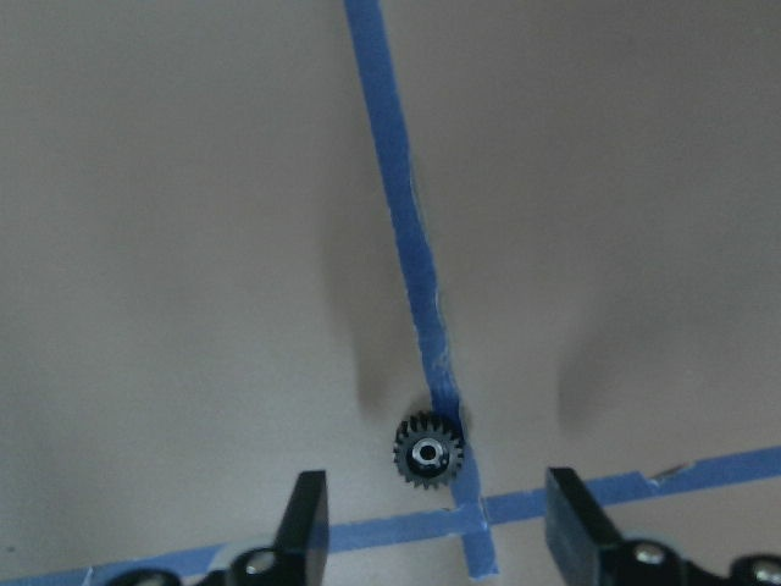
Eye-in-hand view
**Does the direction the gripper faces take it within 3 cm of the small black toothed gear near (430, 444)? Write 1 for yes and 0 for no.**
1

